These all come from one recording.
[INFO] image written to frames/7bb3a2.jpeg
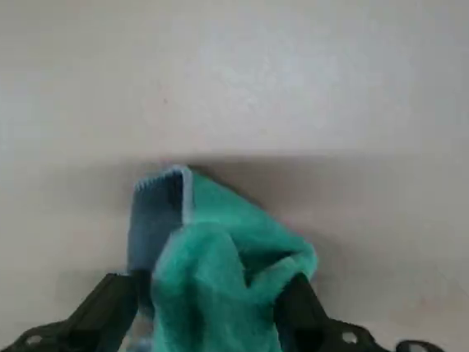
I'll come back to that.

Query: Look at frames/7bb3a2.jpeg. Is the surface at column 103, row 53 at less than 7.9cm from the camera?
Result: No.
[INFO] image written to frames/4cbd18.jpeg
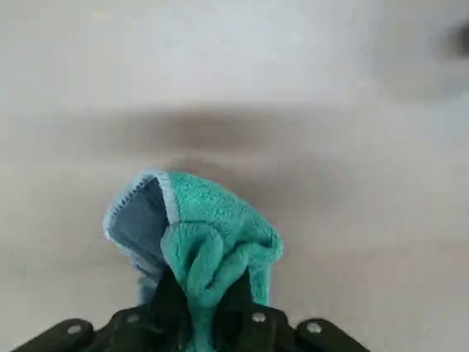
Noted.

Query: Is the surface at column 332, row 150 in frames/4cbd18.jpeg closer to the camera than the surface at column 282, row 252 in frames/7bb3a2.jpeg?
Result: No.
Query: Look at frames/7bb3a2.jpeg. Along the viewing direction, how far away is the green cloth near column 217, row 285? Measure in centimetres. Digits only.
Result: 12.7
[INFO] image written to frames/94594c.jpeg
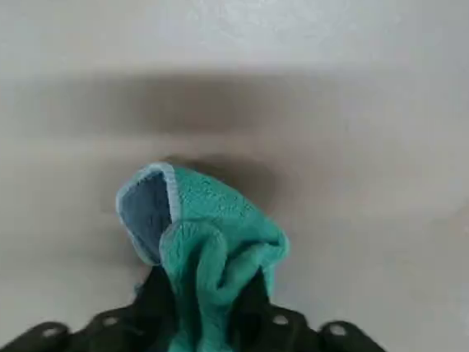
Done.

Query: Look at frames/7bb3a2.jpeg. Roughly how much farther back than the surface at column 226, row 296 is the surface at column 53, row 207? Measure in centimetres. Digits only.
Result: 5.5
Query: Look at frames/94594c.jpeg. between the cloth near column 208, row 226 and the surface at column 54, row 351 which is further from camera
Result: cloth near column 208, row 226
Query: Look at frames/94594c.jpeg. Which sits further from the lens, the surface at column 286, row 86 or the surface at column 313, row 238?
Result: surface at column 313, row 238
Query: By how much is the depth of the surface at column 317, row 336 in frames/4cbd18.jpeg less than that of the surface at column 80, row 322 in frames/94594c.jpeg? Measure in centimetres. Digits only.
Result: 12.8
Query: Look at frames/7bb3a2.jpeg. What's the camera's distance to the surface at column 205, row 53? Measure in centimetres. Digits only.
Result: 16.6
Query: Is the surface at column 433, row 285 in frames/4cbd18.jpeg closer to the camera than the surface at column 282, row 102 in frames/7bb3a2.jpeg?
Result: No.
